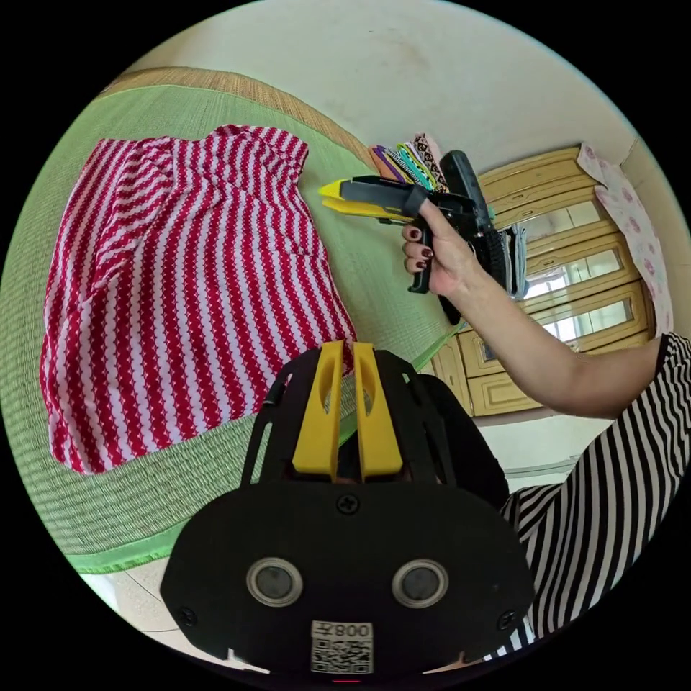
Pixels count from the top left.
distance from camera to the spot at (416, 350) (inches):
17.9
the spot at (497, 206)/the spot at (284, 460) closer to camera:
spot at (284, 460)
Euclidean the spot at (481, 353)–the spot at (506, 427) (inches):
26.5
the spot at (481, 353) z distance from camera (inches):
55.8
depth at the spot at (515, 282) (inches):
38.3
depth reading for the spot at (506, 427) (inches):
51.8
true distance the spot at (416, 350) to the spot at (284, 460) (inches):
17.0
